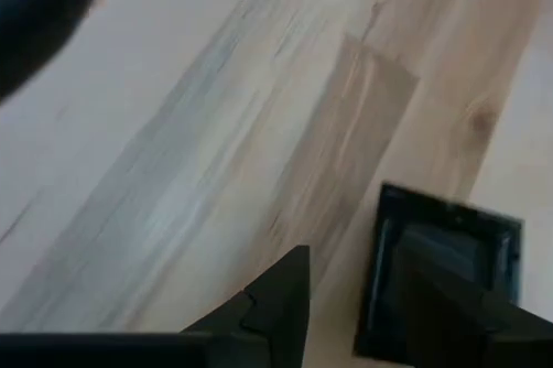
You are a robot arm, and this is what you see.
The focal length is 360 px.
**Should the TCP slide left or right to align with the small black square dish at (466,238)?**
For the small black square dish at (466,238), it's right.

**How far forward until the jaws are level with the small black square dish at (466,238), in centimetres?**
3.2 centimetres.

